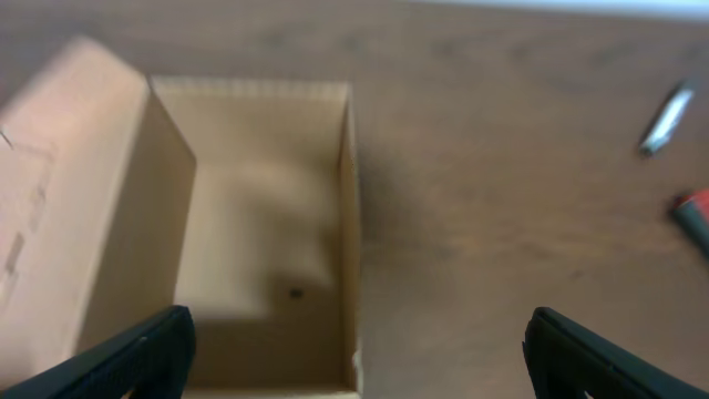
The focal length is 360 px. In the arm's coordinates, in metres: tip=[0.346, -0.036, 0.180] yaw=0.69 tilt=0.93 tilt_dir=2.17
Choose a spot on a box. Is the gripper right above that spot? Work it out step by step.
Box: pixel (181, 197)
Where the gripper would land: (325, 360)
Gap right in the image ≈ -0.124 m
Gap up in the image ≈ 0.120 m
Image right, in the arm's axes = (cos(yaw), sin(yaw)) = (cos(0.69), sin(0.69)) = (0.771, 0.637)
Image up, in the arm's axes = (-sin(yaw), cos(yaw)) = (-0.637, 0.771)
Move = gap right × image right + gap up × image up = -0.124 × (0.771, 0.637) + 0.120 × (-0.637, 0.771) = (-0.172, 0.014) m
Target = tip + move = (0.346, -0.036) + (-0.172, 0.014) = (0.174, -0.022) m
Length of the move = √((-0.172)² + 0.014²) = 0.173 m
Lined up (within 0.02 m)? 0.173 ≥ 0.02, so no
